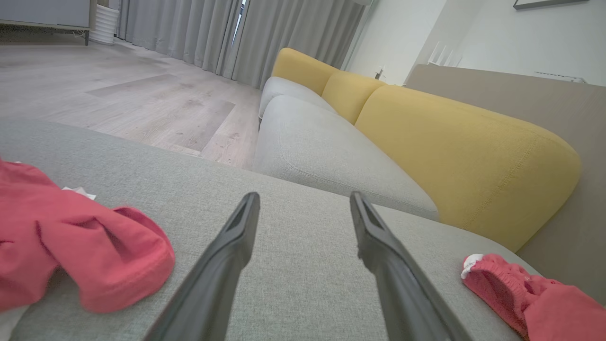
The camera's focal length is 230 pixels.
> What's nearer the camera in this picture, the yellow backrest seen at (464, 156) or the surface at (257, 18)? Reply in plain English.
The yellow backrest seen at (464, 156), by the look of it.
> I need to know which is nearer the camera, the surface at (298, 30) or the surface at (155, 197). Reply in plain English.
Should be the surface at (155, 197).
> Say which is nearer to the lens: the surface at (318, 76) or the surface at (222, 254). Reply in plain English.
The surface at (222, 254).
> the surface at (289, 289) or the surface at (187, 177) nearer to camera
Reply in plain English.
The nearer one is the surface at (289, 289).
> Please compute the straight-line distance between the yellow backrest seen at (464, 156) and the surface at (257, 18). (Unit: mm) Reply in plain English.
approx 3214 mm
